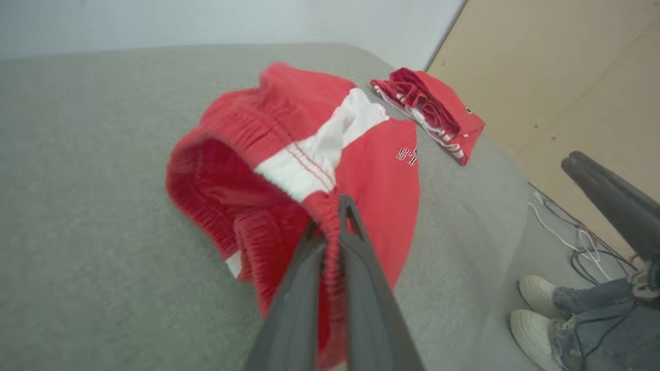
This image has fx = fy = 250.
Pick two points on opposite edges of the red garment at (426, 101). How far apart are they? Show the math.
Actual size ≈ 17.5 cm
Opposite edges: (392, 72), (475, 142)
Size in the image = √((475 - 392)² + (142 - 72)²) = 109 px
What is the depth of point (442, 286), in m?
0.217
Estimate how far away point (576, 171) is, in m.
0.181
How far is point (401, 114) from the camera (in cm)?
36.5
